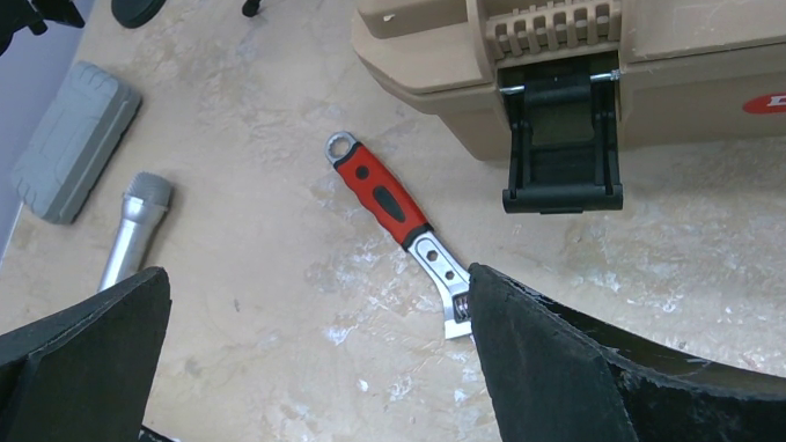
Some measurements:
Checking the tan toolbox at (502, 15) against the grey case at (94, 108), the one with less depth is the tan toolbox.
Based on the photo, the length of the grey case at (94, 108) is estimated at 196 millimeters.
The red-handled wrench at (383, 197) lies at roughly 421 millimeters from the camera.
